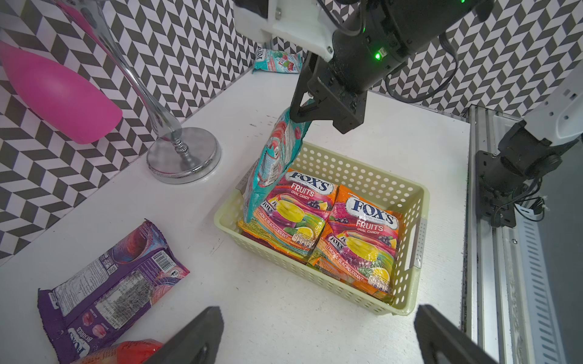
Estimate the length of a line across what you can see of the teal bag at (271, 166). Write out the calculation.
Actual size ~ 4.0 cm
Endpoints: (257, 159), (284, 173)
Size in pixels = sqrt((284 - 257)**2 + (173 - 159)**2) = 30 px
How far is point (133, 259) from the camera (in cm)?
31.7
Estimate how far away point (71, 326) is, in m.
0.276
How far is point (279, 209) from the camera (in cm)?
34.0
